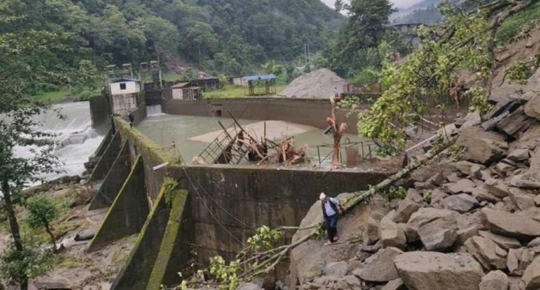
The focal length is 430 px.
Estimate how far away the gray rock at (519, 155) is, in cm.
614.1
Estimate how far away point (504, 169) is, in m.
6.148
